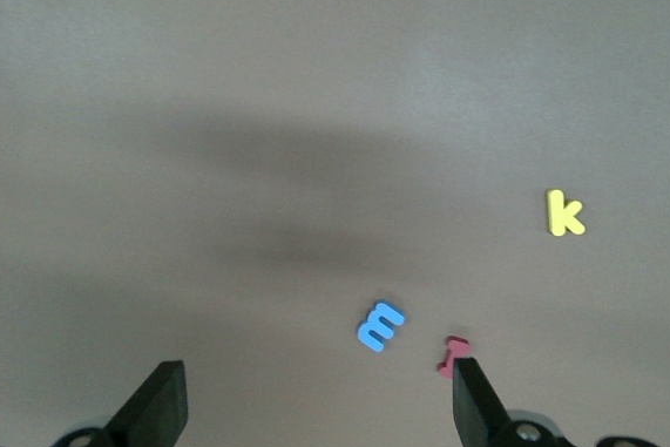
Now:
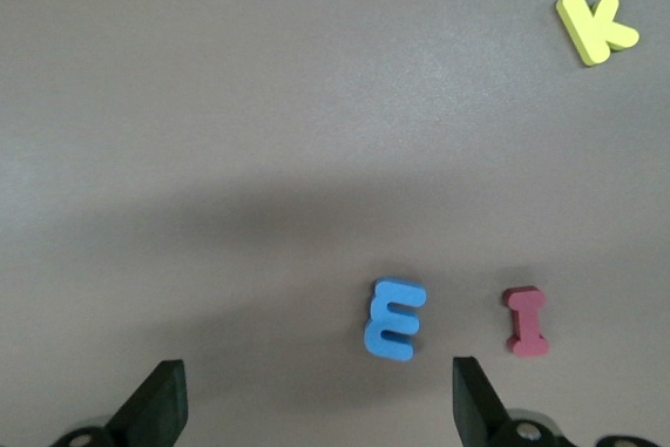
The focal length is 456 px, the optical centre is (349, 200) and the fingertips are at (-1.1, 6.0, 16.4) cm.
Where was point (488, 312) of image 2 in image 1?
[435, 344]
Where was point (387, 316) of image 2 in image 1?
[376, 323]
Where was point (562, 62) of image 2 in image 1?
[537, 224]
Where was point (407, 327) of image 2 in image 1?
[385, 333]
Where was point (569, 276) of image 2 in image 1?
[489, 343]
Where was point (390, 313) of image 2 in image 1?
[379, 322]
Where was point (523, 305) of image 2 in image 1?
[456, 349]
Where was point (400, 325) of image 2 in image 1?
[382, 331]
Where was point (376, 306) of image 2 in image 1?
[372, 315]
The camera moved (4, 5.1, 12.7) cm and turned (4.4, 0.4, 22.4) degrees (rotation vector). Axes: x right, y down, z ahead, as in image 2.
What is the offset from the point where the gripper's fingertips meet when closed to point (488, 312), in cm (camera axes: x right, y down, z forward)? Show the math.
In image 1: (435, 344)
Lens distortion: small
Without the rotation = (435, 344) rotated by (-4.4, -0.4, -22.4) degrees = (490, 338)
Parallax in y = 338 - 312 = 26 px
Pixels from centre = 338 - 200 = 138 px
Depth = (focal length * move down - pixels from centre * move ahead) / parallax = (456 * 5.1 - 138 * 12.7) / 26 = (2325.6 - 1752.6) / 26 = 573 / 26 = 22.0 cm
Right of the camera = (x - centre x) * depth / focal length = (488 - 349) * 22.0 / 456 = 6.7 cm
Down from the camera = (y - centre y) * depth / focal length = (312 - 200) * 22.0 / 456 = 5.4 cm
Offset = (right, down, depth) - fingertips = (6.7, 5.4, 22.0) - (-1.1, 6.0, 16.4) = (7.8, -0.6, 5.6) cm
Is that point where the fingertips would close? no
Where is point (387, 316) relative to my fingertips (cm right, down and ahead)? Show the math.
In image 1: (376, 323)
Lens distortion: small
Without the rotation = (376, 323) rotated by (-4.4, -0.4, -22.4) degrees = (426, 341)
Parallax in x = 426 - 387 = 39 px
Pixels from centre = 426 - 349 = 77 px
Depth = (focal length * move right - pixels from centre * move ahead) / parallax = (456 * 4 - 77 * 12.7) / 39 = (1824 - 977.9) / 39 = 846.1 / 39 = 21.7 cm
Right of the camera = (x - centre x) * depth / focal length = (387 - 349) * 21.7 / 456 = 1.8 cm
Down from the camera = (y - centre y) * depth / focal length = (316 - 200) * 21.7 / 456 = 5.5 cm
Offset = (right, down, depth) - fingertips = (1.8, 5.5, 21.7) - (-1.1, 6.0, 16.4) = (2.9, -0.5, 5.3) cm
Is that point where the fingertips would close? no
